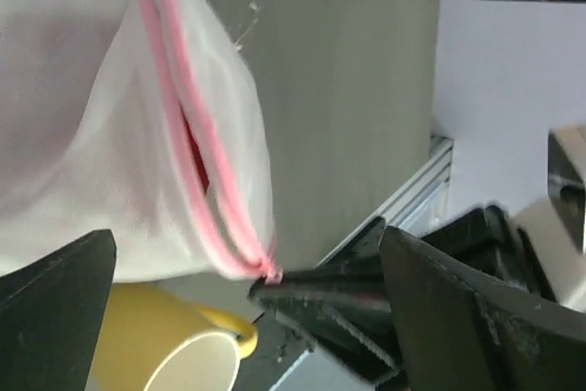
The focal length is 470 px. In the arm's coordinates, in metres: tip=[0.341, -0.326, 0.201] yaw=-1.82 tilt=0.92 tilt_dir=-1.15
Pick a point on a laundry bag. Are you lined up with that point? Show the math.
Laundry bag: pixel (58, 102)
Spot straight below the gripper: (127, 186)
Gap right in the picture: about -0.005 m
Gap up in the picture: about 0.031 m
Picture right, in the arm's axes = (cos(yaw), sin(yaw)) = (cos(-1.82), sin(-1.82)) = (-0.247, -0.969)
Picture up, in the arm's axes = (-sin(yaw), cos(yaw)) = (0.969, -0.247)
Move = gap right * picture right + gap up * picture up = -0.005 * (-0.247, -0.969) + 0.031 * (0.969, -0.247) = (0.031, -0.003) m
Goal = tip + move = (0.341, -0.326) + (0.031, -0.003) = (0.372, -0.329) m
Distance to move = sqrt(0.031^2 + (-0.003)^2) = 0.031 m
Lined up (within 0.02 m)? 0.031 >= 0.02, so no
